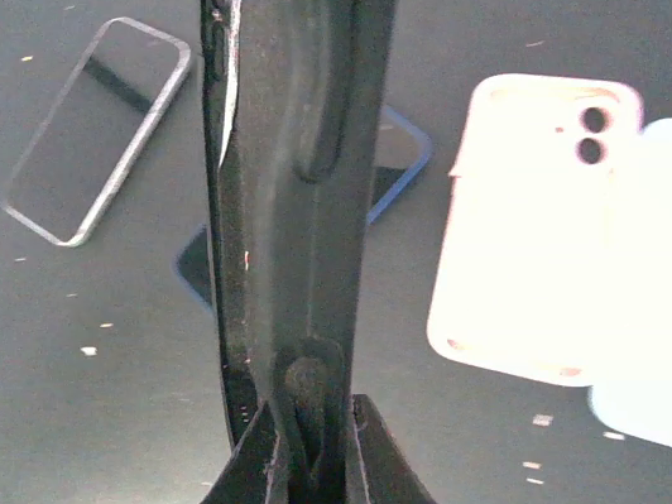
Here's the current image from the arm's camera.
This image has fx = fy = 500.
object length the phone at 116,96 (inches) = 6
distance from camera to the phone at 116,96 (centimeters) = 31
